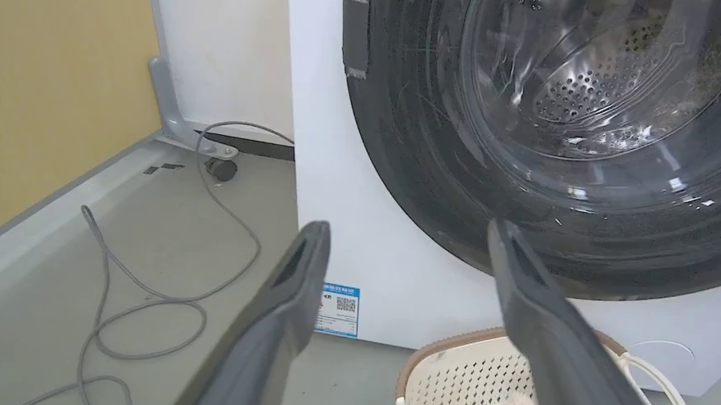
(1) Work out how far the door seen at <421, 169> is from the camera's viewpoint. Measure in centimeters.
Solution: 38.0 cm.
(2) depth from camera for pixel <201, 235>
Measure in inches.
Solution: 33.2 in.
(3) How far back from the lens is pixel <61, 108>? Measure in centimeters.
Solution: 77.7 cm.
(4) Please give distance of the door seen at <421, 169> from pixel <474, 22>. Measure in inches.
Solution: 5.5 in.
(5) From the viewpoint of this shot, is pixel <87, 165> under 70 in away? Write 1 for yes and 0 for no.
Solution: 1
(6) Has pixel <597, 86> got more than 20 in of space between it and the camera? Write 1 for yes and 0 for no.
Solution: 0
